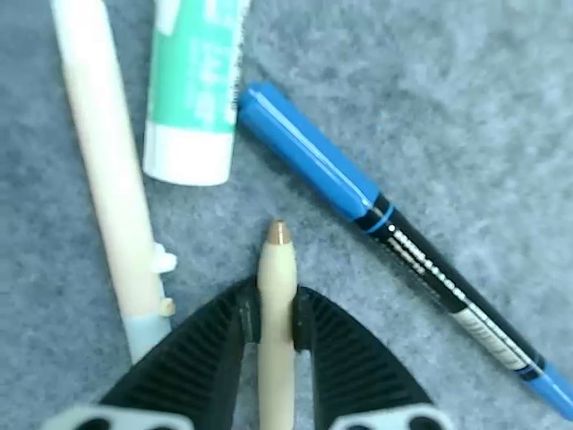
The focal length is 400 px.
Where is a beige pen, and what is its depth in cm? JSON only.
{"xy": [277, 264], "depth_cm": 10.8}
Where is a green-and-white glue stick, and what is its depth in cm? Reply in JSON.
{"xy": [198, 33], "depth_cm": 8.0}
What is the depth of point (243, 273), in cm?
11.6
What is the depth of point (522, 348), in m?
0.114
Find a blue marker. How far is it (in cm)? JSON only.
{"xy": [267, 114], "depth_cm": 9.3}
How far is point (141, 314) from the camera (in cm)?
11.1
